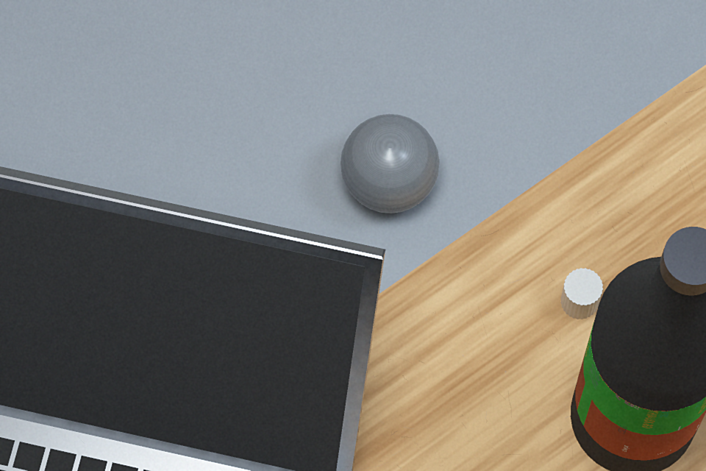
> Camera-to-cap @ (581,294) range, in centimetres? Format: JSON
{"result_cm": 150}
> Camera-to-ball @ (390,163) range, in centimetres? Format: JSON
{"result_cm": 150}
> Camera-to-bottle @ (646,361) range, in centimetres? Format: JSON
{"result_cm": 130}
> Camera-to-point (1,63) range, in centimetres? Format: JSON
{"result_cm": 158}
> Camera-to-point (48,426) range, in centimetres? Format: JSON
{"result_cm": 149}
